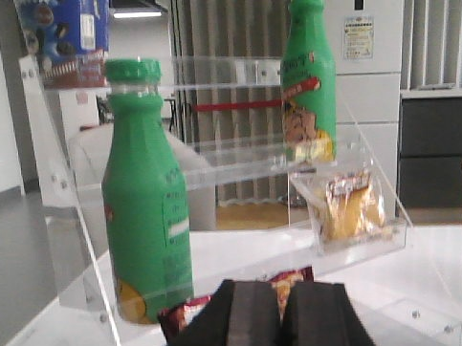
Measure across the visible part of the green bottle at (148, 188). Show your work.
Physical size ~ 6.2 cm
Endpoints: (103, 194), (184, 185)
Apparent size = sqrt((184 - 103)**2 + (194 - 185)**2) = 81 px
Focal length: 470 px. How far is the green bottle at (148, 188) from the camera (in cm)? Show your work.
Depth = focal length * physical size / apparent size = 470 * 6.2 / 81 = 36.0 cm
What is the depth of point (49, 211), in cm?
50.0
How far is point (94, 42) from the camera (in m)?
0.459
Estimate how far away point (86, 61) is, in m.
0.458
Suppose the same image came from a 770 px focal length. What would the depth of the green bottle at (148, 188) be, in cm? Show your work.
Depth = focal length * physical size / apparent size = 770 * 6.2 / 81 = 58.9 cm
